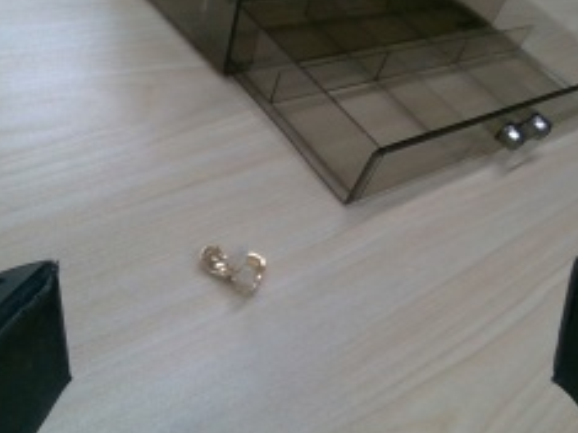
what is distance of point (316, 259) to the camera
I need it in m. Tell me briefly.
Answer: Point (316, 259) sits 0.199 metres from the camera.
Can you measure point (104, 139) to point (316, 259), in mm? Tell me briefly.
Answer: The distance separating point (104, 139) and point (316, 259) is roughly 96 millimetres.
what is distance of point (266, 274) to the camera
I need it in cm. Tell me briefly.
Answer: Point (266, 274) is at a depth of 18.8 centimetres.
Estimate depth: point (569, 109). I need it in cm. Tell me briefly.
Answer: Point (569, 109) has a depth from the camera of 32.6 centimetres.
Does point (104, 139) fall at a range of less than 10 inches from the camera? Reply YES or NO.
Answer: YES
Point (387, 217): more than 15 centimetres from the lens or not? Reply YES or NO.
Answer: YES
